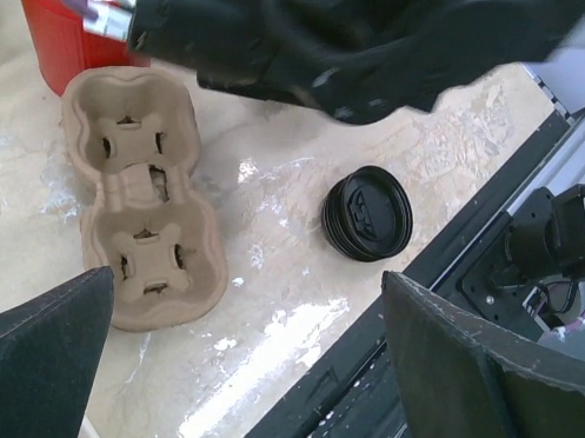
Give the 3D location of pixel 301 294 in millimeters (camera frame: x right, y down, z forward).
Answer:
(9, 75, 462)

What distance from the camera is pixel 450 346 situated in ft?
0.314

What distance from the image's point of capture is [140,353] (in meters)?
0.396

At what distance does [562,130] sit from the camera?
66.5cm

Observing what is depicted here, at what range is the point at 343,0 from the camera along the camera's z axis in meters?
0.145

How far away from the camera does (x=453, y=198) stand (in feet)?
1.833

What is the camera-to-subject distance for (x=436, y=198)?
1.805 ft

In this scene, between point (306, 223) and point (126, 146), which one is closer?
point (126, 146)

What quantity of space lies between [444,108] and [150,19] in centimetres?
50.7

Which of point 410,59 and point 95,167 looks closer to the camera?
point 410,59

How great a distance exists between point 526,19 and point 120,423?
39.6cm

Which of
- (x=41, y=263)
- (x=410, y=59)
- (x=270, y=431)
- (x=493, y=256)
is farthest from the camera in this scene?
(x=493, y=256)

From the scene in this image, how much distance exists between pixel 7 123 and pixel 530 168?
616mm

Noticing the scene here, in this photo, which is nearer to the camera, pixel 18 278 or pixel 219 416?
pixel 18 278

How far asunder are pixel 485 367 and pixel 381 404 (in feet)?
1.346

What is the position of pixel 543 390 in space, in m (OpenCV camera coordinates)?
(0.034, 0.023, 0.065)

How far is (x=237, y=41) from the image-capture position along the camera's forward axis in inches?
6.20

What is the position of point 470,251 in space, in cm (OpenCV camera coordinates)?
(20.6, 3.7, 54.3)

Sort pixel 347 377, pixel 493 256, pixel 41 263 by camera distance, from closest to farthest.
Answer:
pixel 41 263 < pixel 347 377 < pixel 493 256

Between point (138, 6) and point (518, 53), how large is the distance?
122 mm

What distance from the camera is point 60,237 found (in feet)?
1.300

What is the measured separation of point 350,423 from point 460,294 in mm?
188

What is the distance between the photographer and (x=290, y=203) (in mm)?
482
